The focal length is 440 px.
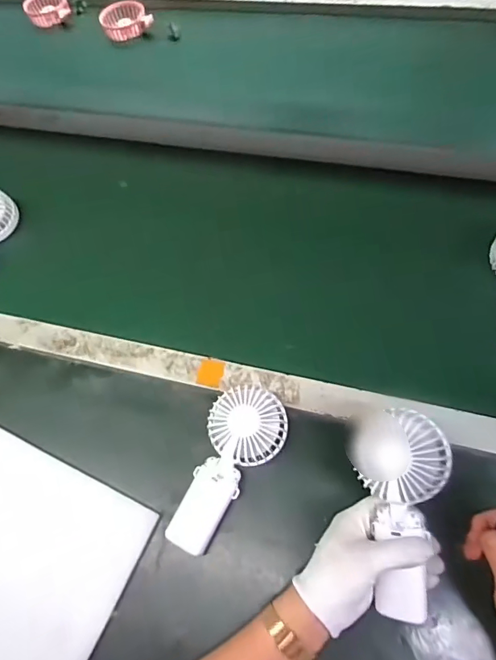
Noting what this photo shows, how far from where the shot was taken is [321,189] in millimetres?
742

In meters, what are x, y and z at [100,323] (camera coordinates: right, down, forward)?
(-0.259, -0.012, 0.784)

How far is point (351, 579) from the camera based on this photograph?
1.237ft

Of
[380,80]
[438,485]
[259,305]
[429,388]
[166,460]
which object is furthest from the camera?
[259,305]

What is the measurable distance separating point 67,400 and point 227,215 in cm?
42.6

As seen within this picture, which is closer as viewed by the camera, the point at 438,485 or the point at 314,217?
the point at 438,485

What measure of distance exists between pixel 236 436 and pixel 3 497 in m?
0.28

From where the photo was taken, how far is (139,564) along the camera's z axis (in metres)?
0.46

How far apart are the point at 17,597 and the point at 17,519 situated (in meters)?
0.08

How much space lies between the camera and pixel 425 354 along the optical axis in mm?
728

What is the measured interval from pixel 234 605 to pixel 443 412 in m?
0.30

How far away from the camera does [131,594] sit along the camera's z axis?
1.486 feet

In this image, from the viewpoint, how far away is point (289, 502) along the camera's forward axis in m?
0.47

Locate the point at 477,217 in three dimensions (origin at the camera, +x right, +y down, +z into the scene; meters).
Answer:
(0.330, -0.161, 0.638)

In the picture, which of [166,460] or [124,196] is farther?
[124,196]

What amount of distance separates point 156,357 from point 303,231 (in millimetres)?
370

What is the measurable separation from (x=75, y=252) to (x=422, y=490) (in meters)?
0.63

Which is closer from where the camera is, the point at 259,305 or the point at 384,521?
the point at 384,521

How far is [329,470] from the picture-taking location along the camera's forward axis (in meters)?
0.48

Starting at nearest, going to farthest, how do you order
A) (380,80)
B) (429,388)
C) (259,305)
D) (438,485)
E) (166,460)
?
(438,485)
(166,460)
(380,80)
(429,388)
(259,305)

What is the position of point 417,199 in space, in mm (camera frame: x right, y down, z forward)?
(255, -198, 670)

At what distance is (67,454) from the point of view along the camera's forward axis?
0.52 meters

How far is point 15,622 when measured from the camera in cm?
46.7
